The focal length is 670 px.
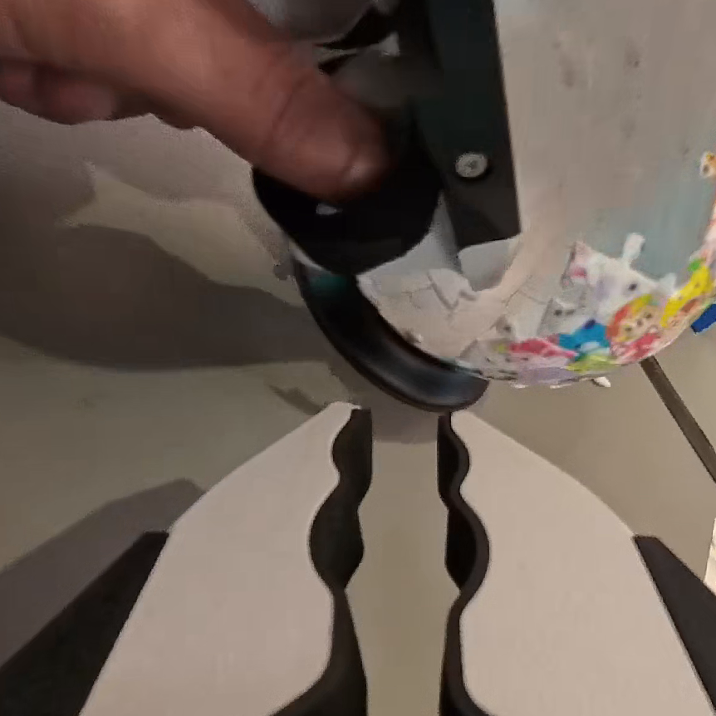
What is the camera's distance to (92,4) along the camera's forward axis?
0.363ft

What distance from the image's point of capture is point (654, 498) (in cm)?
29.4

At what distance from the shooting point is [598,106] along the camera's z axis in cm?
16.8

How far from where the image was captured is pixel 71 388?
0.528ft

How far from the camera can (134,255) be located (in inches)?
7.65

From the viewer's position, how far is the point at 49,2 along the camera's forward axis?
110 millimetres

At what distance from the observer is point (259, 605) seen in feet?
0.257

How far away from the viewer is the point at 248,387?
0.192 meters

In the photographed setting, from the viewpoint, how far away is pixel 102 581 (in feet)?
0.274
